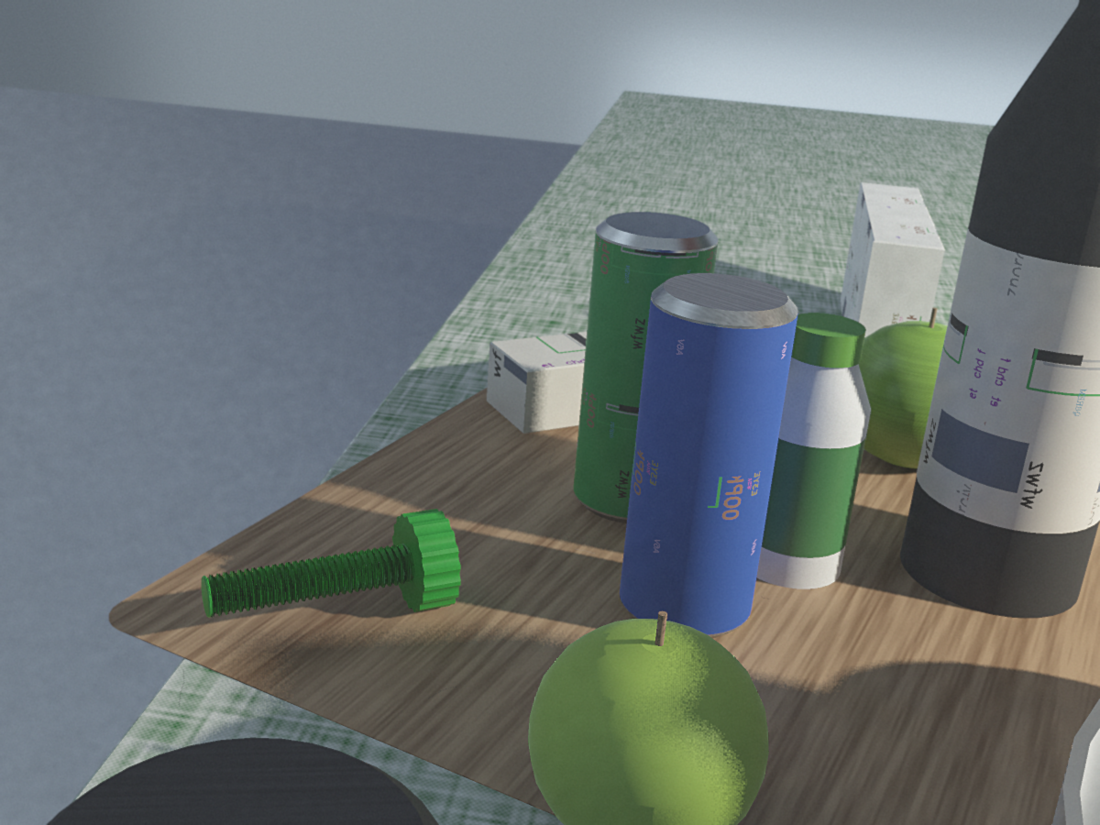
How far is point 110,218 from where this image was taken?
341.2 cm

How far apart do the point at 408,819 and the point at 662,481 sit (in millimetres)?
246

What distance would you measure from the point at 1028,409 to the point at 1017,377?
1.3 cm

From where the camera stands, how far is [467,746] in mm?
402

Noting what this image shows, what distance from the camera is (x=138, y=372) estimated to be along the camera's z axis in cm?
239.0

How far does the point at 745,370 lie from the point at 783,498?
94mm

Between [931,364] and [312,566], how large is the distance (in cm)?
32.0

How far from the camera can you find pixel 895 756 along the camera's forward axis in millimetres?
413

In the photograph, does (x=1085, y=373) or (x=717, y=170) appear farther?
(x=717, y=170)

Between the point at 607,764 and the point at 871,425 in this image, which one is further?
the point at 871,425

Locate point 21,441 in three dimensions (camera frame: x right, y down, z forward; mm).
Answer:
(-902, 49, 2073)

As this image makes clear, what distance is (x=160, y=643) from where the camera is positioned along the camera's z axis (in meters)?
0.444

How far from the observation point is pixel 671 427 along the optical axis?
437 millimetres

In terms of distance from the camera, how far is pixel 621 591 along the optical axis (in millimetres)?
484

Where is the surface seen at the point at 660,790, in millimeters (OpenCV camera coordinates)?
(30, 102, 327)

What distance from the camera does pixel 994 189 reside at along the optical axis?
18.16 inches

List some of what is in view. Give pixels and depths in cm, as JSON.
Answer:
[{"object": "bolt", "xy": [403, 564], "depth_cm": 46.3}, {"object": "bottle", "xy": [816, 455], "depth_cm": 48.7}]

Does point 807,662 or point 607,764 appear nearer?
point 607,764
